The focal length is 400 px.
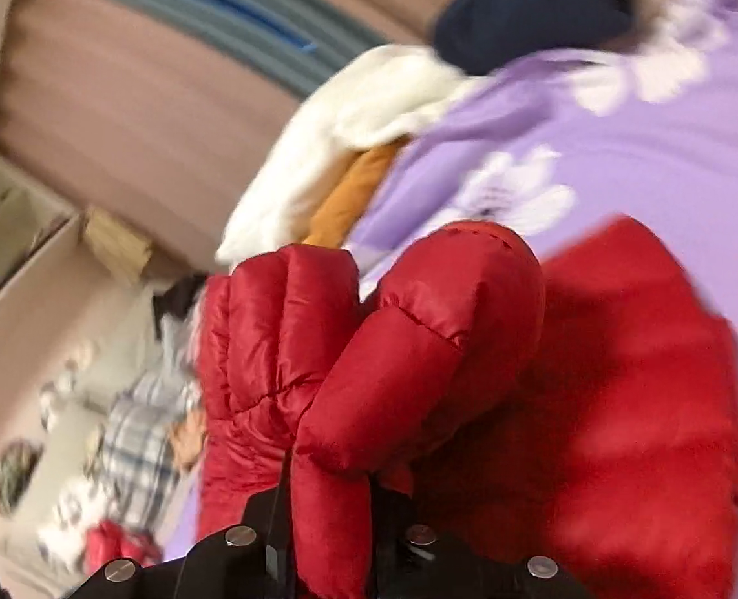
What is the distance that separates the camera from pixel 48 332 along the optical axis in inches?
48.45

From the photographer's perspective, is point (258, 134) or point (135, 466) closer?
point (135, 466)

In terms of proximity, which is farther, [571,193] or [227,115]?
[227,115]

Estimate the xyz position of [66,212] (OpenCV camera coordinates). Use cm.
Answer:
(-126.5, -43.4, 134.8)

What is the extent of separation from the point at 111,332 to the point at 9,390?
0.498 metres

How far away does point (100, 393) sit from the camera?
113.7 centimetres

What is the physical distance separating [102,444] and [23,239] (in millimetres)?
1068

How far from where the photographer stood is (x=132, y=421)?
3.030 ft

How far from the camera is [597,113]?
29.3 centimetres

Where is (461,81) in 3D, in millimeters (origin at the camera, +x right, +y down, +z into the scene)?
(125, -288, 464)

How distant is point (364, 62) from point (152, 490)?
1.013 metres

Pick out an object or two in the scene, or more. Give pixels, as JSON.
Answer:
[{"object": "jacket", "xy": [368, 366]}]

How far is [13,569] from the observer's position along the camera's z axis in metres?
0.601

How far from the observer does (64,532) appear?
0.653 metres

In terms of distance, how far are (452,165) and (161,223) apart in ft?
4.377

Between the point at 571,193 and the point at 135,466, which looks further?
the point at 135,466

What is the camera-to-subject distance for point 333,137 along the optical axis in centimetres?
54.6

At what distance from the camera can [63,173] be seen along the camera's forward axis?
1.300m
